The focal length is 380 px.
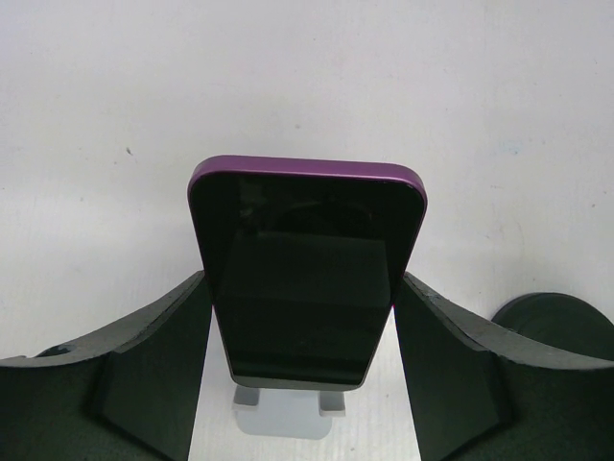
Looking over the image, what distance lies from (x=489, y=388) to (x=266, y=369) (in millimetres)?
124

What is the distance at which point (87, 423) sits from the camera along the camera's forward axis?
0.064m

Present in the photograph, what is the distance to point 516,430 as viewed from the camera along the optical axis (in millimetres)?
63

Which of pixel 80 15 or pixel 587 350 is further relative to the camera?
pixel 80 15

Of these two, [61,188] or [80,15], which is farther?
[80,15]

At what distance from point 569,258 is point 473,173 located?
0.334ft

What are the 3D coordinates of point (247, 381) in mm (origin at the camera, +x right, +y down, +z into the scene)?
(-30, 72, 187)

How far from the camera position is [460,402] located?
8.4 cm

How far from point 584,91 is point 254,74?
0.288m

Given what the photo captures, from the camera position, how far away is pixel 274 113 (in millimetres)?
306

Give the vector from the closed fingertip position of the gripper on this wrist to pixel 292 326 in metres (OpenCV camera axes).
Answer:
(-0.005, 0.018, 0.001)

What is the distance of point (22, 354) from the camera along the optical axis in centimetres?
26.2

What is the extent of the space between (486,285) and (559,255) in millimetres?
67

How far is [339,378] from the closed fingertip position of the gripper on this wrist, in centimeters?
6.2

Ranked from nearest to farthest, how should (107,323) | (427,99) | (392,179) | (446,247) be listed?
(392,179) → (107,323) → (446,247) → (427,99)

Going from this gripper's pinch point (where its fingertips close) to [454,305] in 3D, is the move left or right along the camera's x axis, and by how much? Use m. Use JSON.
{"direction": "right", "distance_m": 0.043}

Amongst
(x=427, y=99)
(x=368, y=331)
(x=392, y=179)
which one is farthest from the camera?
(x=427, y=99)

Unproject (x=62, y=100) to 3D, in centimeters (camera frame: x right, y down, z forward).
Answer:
(-19.7, -10.9, 29.8)

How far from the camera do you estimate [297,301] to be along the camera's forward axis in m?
0.139

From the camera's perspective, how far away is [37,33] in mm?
306

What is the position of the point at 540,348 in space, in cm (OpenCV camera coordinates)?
(4.7, 2.3, 7.6)

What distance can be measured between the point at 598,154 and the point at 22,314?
1.547 ft

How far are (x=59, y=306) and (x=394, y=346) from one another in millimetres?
246

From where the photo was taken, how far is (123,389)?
0.248ft

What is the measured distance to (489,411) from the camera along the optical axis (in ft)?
0.231

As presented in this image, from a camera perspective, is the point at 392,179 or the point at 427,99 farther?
the point at 427,99

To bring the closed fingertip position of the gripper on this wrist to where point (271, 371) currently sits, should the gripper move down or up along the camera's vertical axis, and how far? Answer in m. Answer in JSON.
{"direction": "down", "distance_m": 0.046}
